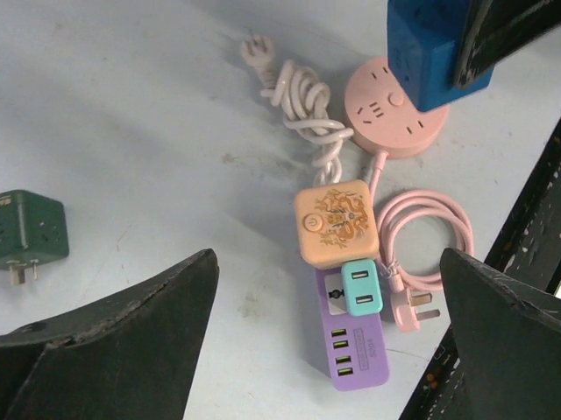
Question: Should the beige cube plug at (336, 222) go down or up in the frame in order to reach the purple power strip at (354, 332)? Return JSON.
Answer: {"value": "down"}

Question: which direction should the gripper slide sideways so it gets closer to the purple power strip at (354, 332)? Return JSON.
Answer: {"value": "right"}

Question: Would a 0.2 meters forward shift leave the gripper's fingertips short of the beige cube plug at (336, 222)? Return JSON.
Answer: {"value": false}

Question: Can you tell me whether moving the gripper 0.017 meters forward would bring its fingertips beyond the purple power strip at (354, 332)? Return JSON.
Answer: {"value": false}

